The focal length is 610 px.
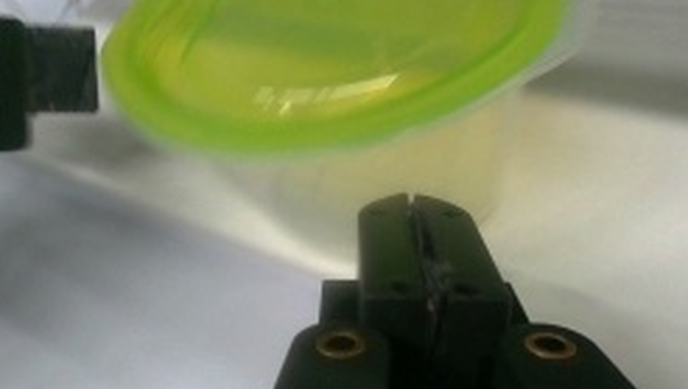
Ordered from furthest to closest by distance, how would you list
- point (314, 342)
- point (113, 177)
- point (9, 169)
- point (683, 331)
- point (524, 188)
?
point (9, 169), point (113, 177), point (524, 188), point (683, 331), point (314, 342)

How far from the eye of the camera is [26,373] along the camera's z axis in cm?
18.5

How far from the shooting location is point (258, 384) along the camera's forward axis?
0.162 metres

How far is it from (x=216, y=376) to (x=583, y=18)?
159 millimetres

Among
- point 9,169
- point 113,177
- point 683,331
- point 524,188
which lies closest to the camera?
point 683,331

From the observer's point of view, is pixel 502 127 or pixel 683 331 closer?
pixel 683 331

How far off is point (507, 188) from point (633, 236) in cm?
3.4

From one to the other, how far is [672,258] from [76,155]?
7.77 inches

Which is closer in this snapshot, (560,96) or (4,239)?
(560,96)

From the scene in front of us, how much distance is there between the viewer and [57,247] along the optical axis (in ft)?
0.713

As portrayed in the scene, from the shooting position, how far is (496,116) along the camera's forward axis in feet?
0.594

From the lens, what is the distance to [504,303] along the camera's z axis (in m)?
0.076

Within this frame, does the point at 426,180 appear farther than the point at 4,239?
No

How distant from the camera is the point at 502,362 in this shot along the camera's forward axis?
7.1cm

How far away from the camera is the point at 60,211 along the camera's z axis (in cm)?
22.9

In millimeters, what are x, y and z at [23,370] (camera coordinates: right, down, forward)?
(-99, 55, 186)

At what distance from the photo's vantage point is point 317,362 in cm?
7.0

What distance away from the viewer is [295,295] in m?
0.177

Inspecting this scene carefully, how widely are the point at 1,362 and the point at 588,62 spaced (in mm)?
205

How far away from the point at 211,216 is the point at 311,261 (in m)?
0.039

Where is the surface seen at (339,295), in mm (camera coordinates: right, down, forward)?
(-1, 15, 91)

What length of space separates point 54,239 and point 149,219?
38 mm

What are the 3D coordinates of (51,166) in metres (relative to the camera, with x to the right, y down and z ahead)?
(-0.108, -0.010, 0.226)
